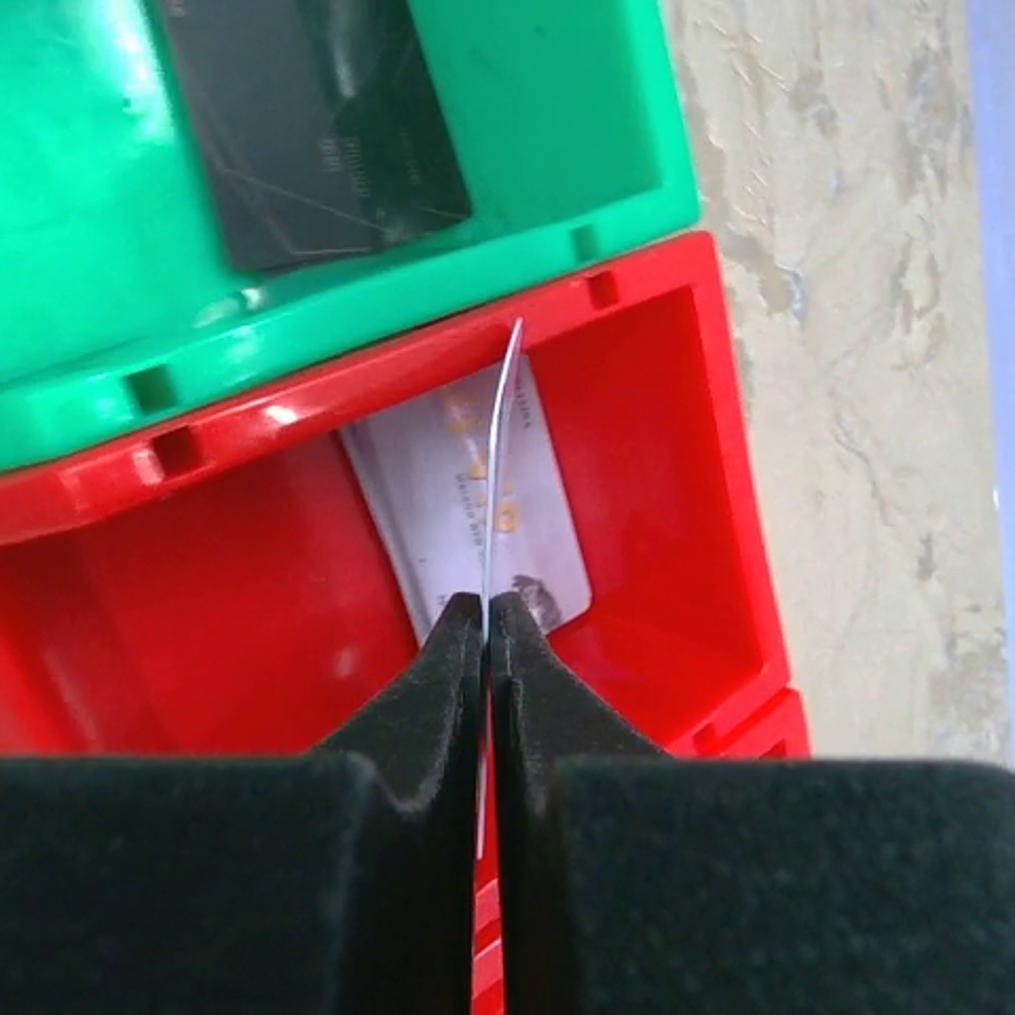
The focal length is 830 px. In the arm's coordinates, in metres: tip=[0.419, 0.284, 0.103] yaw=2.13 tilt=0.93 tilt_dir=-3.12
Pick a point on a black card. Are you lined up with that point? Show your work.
Black card: pixel (330, 159)
Where the gripper would land, going straight down: (306, 543)
Gap right in the image ≈ 0.008 m
Gap up in the image ≈ 0.098 m
Image right, in the arm's axes = (cos(yaw), sin(yaw)) = (cos(2.13), sin(2.13)) = (-0.531, 0.848)
Image up, in the arm's axes = (-sin(yaw), cos(yaw)) = (-0.848, -0.531)
Move = gap right * image right + gap up * image up = 0.008 * (-0.531, 0.848) + 0.098 * (-0.848, -0.531) = (-0.087, -0.045) m
Target = tip + move = (0.419, 0.284) + (-0.087, -0.045) = (0.332, 0.239) m
Length of the move = sqrt((-0.087)^2 + (-0.045)^2) = 0.098 m
Lined up (within 0.02 m)? 0.098 >= 0.02, so no
